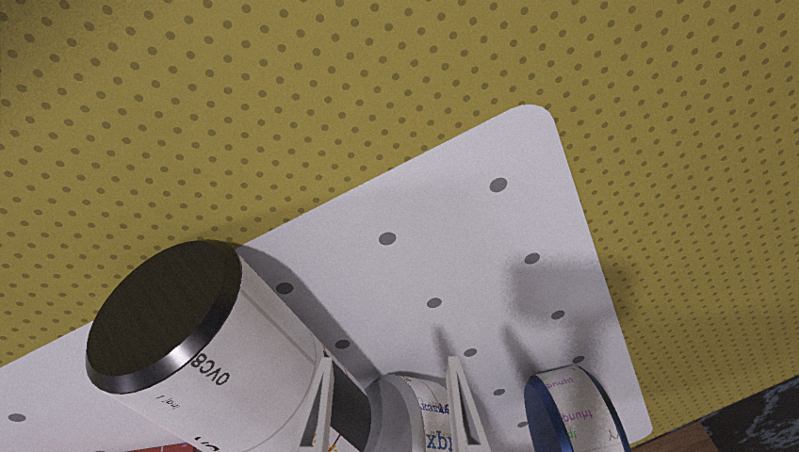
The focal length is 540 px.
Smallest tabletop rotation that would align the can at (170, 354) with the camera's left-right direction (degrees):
67 degrees
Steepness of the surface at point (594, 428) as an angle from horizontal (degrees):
72 degrees
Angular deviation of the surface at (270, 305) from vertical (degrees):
1 degree
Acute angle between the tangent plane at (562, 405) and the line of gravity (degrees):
4 degrees
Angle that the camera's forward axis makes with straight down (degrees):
42 degrees
